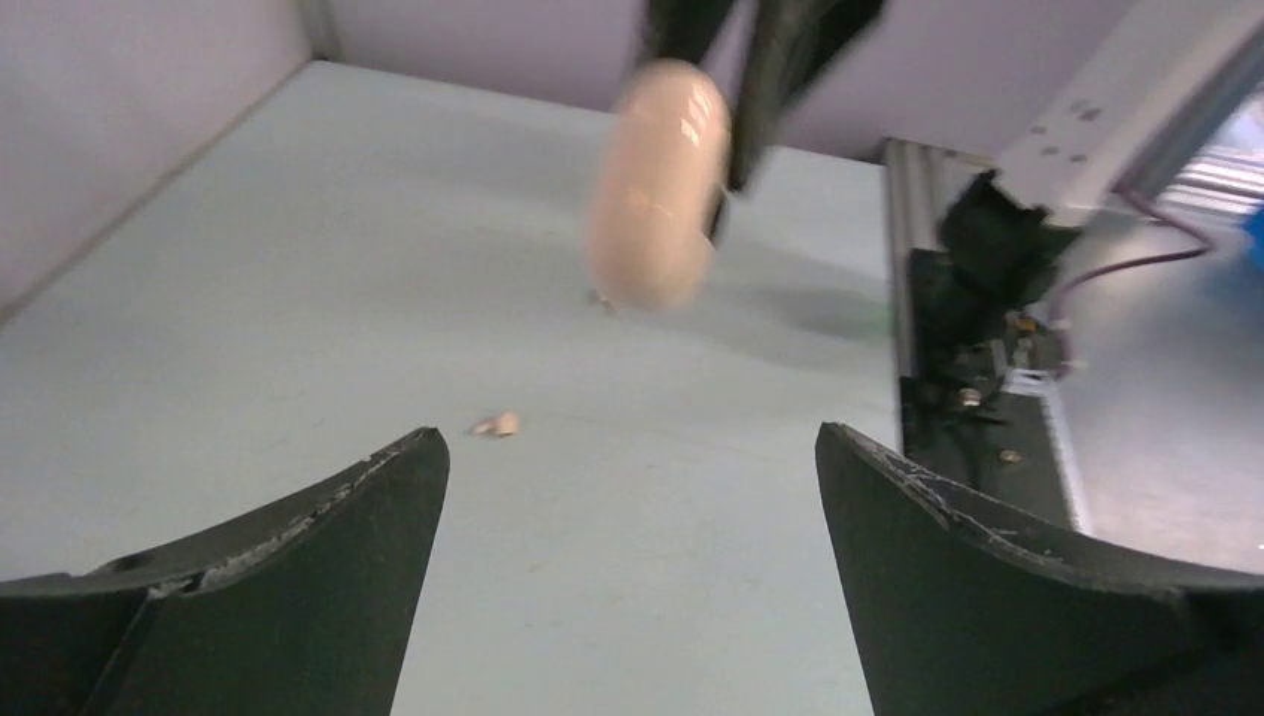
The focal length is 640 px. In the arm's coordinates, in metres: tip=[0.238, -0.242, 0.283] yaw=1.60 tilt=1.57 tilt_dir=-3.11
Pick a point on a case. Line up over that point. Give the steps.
Case: at (658, 185)
Spot straight below the gripper: (604, 706)
Gap right in the picture ≈ 0.004 m
Gap up in the picture ≈ 0.029 m
Picture right, in the arm's axes = (cos(yaw), sin(yaw)) = (cos(1.60), sin(1.60)) = (-0.029, 1.000)
Picture up, in the arm's axes = (-sin(yaw), cos(yaw)) = (-1.000, -0.029)
Move = gap right * picture right + gap up * picture up = 0.004 * (-0.029, 1.000) + 0.029 * (-1.000, -0.029) = (-0.029, 0.003) m
Goal = tip + move = (0.238, -0.242) + (-0.029, 0.003) = (0.209, -0.239) m
Distance to move = sqrt((-0.029)^2 + 0.003^2) = 0.029 m
Lined up to begin with (within 0.02 m)? 0.029 >= 0.02, so no
